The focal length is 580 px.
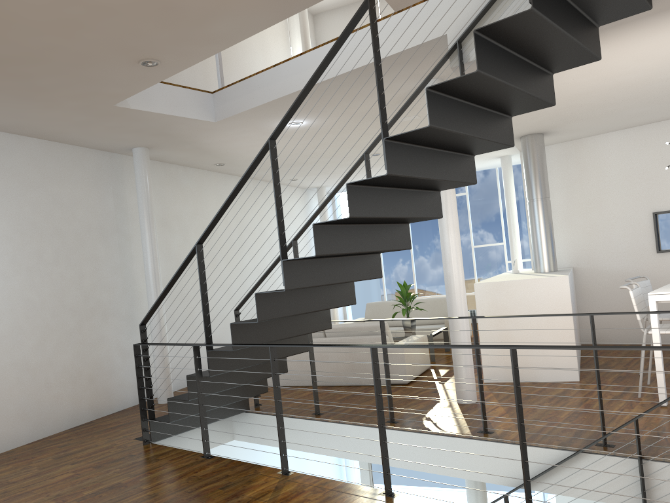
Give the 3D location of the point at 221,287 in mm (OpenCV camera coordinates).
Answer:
(-1355, 244, 6923)

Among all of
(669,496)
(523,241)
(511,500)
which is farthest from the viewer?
(523,241)

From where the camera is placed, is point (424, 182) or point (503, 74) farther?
point (424, 182)

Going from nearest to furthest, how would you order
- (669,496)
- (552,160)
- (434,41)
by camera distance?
(669,496) < (434,41) < (552,160)

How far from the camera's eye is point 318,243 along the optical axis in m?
3.01

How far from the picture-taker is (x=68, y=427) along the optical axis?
478 cm

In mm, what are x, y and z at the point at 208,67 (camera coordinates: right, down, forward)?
(-1553, -2445, 7113)

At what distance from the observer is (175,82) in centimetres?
649

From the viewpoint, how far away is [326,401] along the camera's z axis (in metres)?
4.83

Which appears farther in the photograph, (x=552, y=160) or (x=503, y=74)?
(x=552, y=160)

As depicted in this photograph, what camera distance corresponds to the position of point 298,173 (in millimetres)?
7769

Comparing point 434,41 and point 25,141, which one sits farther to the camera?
point 25,141

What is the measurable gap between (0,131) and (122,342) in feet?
6.80

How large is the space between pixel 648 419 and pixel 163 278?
4.52m

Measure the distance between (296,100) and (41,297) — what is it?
2935 mm

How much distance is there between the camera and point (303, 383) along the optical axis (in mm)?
5533

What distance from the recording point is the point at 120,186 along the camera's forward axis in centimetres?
557

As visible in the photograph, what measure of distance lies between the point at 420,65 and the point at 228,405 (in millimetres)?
2940

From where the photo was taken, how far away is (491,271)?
920cm

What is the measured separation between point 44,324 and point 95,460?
1.41 meters

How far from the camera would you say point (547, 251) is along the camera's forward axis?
564cm

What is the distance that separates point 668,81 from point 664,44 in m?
0.98

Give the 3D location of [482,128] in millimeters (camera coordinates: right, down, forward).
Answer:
(744, -699, 2925)
